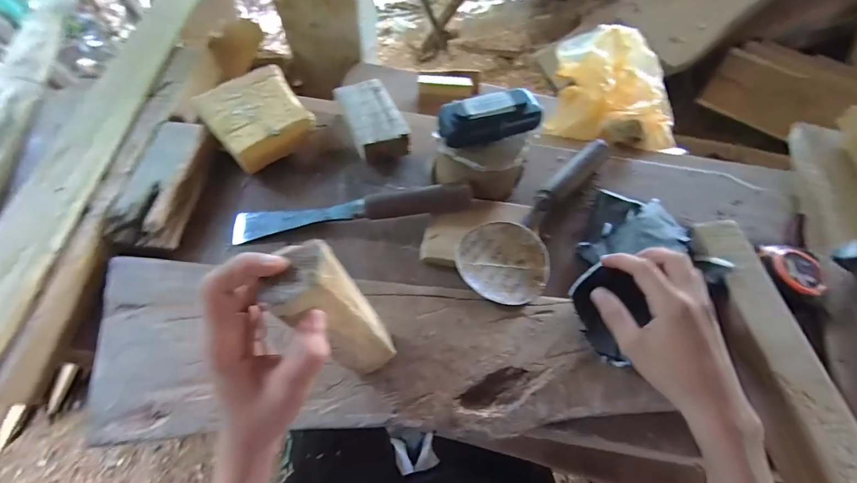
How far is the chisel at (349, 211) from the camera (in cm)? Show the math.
Endpoints: (233, 231), (472, 192)
True size ≈ 27.1 cm
Size in pixels = sqrt((472 - 233)^2 + (231 - 192)^2) = 242 px
Focal length ≈ 380 px
Depth = focal length * true size / size in pixels = 380 * 27.1 / 242 = 42.6 cm
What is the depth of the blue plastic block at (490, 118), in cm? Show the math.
Endpoints: (437, 131), (540, 105)
True size ≈ 11.1 cm
Size in pixels = sqrt((540 - 437)^2 + (131 - 105)^2) = 106 px
Depth = focal length * true size / size in pixels = 380 * 11.1 / 106 = 39.8 cm
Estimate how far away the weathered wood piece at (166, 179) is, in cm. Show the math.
Endpoints: (187, 122), (132, 252)
True size ≈ 15.8 cm
Size in pixels = sqrt((187 - 132)^2 + (252 - 122)^2) = 141 px
Depth = focal length * true size / size in pixels = 380 * 15.8 / 141 = 42.6 cm
